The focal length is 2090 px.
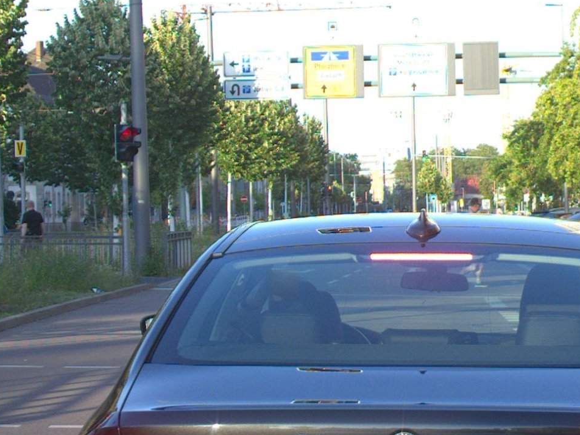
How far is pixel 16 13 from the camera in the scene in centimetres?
3488

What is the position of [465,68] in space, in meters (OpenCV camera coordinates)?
(6.31, -5.31, 74.76)

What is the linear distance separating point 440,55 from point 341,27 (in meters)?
4.53

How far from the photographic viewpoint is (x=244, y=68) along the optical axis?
7519 centimetres

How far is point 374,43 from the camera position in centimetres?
7722

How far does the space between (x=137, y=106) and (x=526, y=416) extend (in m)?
47.4

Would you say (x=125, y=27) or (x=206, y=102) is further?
(x=206, y=102)

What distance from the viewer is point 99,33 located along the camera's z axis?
170 feet

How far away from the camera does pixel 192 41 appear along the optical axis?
205ft

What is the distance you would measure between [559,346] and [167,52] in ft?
161

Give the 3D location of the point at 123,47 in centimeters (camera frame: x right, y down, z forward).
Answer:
(-408, -416, 5158)

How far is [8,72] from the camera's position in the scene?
3466 centimetres

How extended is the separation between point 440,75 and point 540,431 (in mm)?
70679

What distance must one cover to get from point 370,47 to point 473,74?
3840 millimetres

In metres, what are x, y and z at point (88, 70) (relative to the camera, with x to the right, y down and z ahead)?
(-4.99, -3.59, 51.91)

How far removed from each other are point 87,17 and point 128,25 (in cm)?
103

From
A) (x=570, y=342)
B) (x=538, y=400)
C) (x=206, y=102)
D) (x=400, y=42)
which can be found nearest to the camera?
(x=538, y=400)

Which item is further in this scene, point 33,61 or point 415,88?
point 415,88

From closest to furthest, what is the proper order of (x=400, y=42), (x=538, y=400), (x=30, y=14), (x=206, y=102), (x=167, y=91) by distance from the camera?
(x=538, y=400)
(x=30, y=14)
(x=167, y=91)
(x=206, y=102)
(x=400, y=42)

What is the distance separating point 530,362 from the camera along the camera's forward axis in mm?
4916

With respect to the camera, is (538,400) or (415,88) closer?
(538,400)

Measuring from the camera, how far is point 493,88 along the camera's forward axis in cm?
7470

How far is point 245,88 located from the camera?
248 feet
